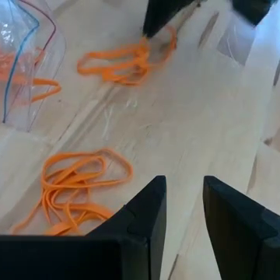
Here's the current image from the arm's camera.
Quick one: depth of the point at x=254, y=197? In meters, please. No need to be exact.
Close to 0.24 meters.
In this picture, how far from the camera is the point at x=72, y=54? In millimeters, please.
Depth: 268 millimeters.
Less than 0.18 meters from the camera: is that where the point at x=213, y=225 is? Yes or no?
yes
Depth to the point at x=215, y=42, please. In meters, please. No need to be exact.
Looks like 0.33 meters.
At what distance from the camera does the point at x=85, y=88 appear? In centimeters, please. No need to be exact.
Depth: 25 centimeters.
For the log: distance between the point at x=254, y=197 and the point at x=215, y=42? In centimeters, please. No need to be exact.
Close to 21 centimeters.
